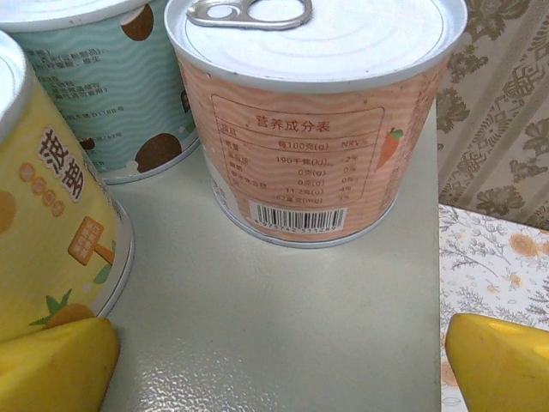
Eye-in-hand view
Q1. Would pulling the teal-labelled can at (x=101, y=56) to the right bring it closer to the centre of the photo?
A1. yes

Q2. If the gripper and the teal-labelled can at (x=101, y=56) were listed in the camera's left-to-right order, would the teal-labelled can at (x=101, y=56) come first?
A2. yes

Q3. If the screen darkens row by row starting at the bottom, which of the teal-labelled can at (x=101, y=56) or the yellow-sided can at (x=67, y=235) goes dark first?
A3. the yellow-sided can

